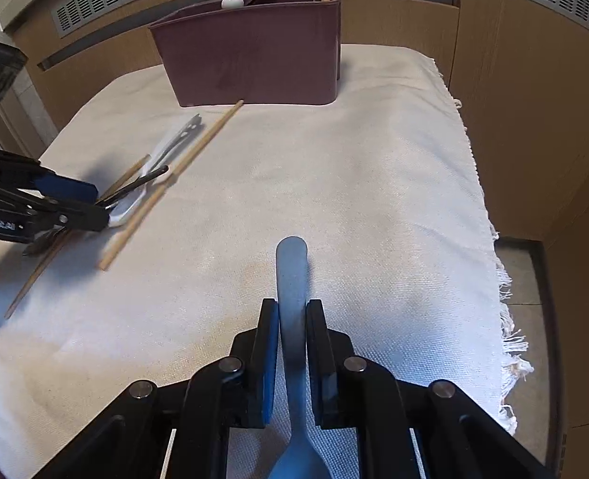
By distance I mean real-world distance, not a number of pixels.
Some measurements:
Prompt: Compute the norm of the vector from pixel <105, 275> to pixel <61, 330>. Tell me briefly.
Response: Best guess: 0.054 m.

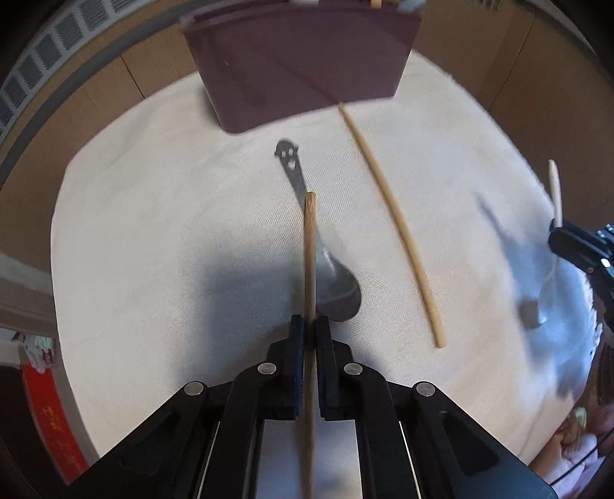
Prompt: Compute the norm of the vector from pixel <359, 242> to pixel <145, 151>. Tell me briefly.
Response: Best guess: 0.216 m.

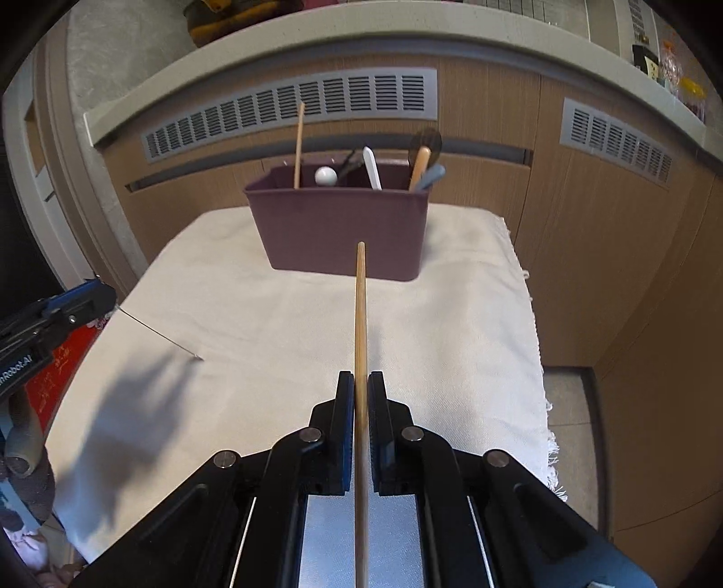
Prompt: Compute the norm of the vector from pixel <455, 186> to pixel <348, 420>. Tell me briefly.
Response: Best guess: 0.403 m.

